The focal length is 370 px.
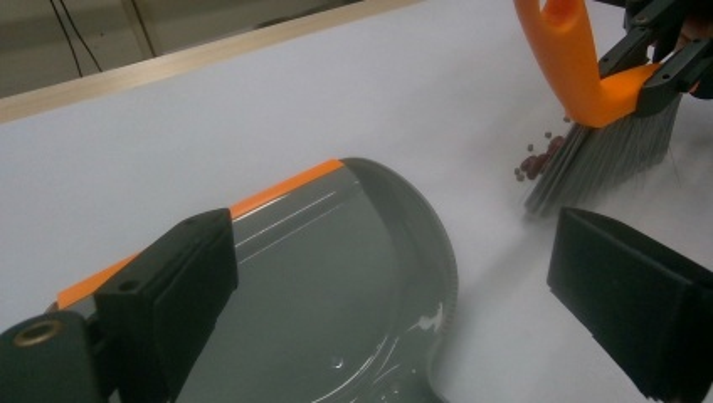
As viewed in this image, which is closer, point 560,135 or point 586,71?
point 586,71

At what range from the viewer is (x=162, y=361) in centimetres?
6.2

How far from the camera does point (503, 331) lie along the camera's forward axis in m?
0.177

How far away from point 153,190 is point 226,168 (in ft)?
0.157

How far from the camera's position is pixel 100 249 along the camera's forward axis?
0.677 ft

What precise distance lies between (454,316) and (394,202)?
0.071 m

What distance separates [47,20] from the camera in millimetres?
1012

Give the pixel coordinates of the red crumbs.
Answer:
(538, 158)

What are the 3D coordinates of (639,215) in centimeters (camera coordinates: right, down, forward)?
(18.2, 0.9, 23.2)

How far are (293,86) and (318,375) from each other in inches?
10.26

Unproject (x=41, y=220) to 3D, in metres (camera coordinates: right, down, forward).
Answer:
(-0.191, 0.012, 0.219)

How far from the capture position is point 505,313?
184mm

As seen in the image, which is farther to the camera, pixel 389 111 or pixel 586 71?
pixel 389 111

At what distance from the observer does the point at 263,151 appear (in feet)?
0.889

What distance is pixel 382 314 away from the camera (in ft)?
0.595

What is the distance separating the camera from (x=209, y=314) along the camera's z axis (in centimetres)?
8.0

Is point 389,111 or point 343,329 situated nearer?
point 343,329

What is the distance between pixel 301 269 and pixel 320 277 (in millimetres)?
12
